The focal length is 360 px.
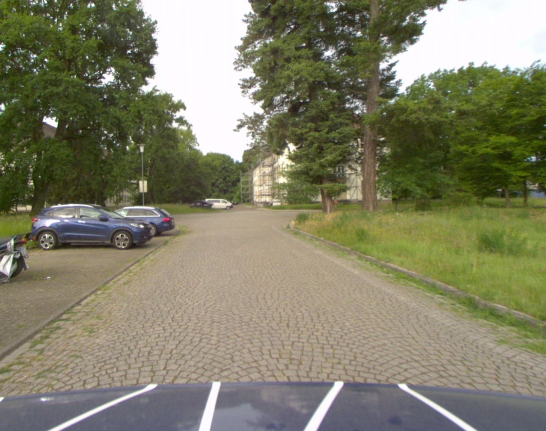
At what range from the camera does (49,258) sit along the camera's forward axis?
10627 millimetres

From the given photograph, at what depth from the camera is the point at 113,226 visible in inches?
464

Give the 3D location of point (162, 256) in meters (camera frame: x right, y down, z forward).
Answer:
(-3.72, 1.35, 11.52)

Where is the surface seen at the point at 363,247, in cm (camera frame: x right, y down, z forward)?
(251, 94, 1126)

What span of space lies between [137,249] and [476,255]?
1049 cm

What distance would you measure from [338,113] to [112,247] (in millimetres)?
18149

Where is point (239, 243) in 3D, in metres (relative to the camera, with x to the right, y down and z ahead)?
(-1.43, 1.07, 13.90)

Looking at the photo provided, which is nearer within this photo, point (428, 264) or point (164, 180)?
point (428, 264)

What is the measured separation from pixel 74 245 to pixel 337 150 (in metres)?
17.2

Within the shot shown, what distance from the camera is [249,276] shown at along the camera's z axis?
8.02m

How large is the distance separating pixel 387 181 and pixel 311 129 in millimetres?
5910

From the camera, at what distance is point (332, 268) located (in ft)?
30.6

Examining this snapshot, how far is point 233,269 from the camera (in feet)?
29.0

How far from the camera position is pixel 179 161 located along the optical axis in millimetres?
66610

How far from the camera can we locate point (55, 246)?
11.5 metres

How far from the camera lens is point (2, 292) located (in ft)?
21.5

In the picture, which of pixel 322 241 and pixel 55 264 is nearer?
pixel 55 264

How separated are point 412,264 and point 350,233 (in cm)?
493

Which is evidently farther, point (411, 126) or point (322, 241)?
point (411, 126)

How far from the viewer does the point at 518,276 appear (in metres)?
7.43

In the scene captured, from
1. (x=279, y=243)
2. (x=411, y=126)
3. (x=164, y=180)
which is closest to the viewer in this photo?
(x=279, y=243)

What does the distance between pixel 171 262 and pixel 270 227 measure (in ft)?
40.9

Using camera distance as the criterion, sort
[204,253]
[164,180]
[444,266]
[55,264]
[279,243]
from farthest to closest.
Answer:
[164,180], [279,243], [204,253], [55,264], [444,266]
